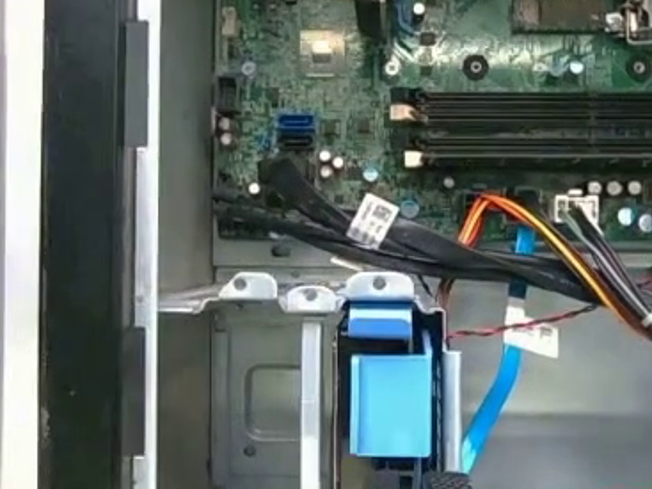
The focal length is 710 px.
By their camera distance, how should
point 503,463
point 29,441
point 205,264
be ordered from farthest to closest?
point 29,441 → point 503,463 → point 205,264

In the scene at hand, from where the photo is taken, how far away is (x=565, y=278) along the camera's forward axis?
26.9 centimetres

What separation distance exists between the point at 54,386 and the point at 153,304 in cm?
3.0

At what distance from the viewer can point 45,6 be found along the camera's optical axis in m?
0.174

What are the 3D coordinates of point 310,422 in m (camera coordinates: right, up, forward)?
(-0.004, -0.047, 0.187)

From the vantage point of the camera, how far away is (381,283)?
18.4 centimetres

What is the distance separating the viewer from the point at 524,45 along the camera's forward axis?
0.319 m

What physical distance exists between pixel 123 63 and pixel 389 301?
0.089 m

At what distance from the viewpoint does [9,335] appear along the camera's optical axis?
14.10 inches

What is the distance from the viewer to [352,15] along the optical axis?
325 millimetres

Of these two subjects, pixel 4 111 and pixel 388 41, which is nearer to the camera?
pixel 388 41

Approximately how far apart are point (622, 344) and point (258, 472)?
0.608 feet

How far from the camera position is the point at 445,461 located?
19.0 cm

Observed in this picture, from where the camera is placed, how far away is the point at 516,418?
33.6 centimetres

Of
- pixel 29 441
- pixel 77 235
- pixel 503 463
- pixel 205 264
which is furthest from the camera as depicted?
pixel 29 441

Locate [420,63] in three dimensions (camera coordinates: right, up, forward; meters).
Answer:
(0.044, 0.084, 0.323)

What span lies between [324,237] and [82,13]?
12.3cm

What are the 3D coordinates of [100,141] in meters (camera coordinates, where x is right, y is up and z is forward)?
(-0.054, 0.025, 0.172)

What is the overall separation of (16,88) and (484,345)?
0.264m

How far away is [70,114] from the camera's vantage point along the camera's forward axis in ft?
0.566

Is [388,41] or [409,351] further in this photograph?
[388,41]

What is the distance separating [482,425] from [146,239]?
155 mm

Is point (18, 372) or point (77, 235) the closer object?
point (77, 235)
